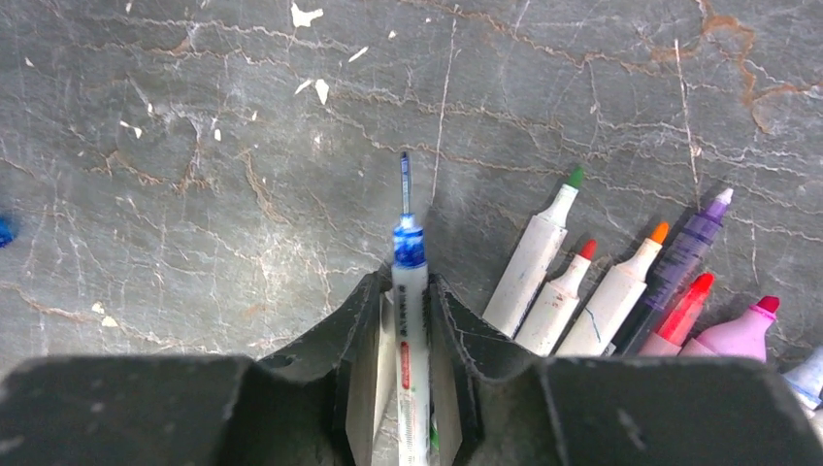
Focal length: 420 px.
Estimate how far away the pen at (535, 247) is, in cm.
13.3
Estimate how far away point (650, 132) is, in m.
0.137
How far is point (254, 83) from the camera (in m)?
0.147
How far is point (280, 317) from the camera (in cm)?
16.2
